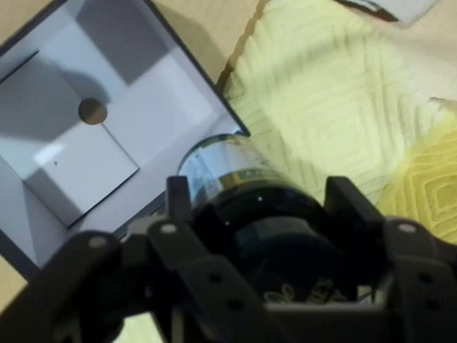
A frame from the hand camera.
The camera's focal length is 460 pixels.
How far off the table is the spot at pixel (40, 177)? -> Approx. 0.0cm.
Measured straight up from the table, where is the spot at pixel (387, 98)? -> Approx. 1.9cm.
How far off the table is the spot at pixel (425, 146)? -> Approx. 2.0cm.
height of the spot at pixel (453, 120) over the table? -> Approx. 3.0cm.
